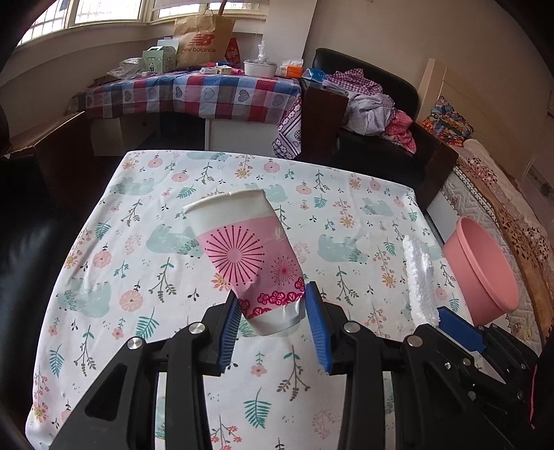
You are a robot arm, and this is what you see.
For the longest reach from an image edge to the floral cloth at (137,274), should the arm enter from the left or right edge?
Right.
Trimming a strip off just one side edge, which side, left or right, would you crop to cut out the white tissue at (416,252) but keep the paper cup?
Right.
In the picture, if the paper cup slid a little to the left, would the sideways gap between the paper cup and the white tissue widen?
Yes.
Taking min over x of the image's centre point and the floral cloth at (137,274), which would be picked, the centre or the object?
The object.
